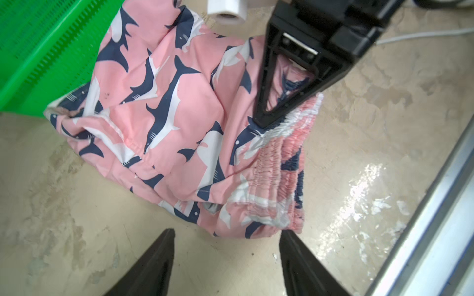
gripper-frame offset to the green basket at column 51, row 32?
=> Left 10.1 inches, up 4.5 inches, forward 8.5 inches
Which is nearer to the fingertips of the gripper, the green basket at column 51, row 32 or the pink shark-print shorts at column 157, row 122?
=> The pink shark-print shorts
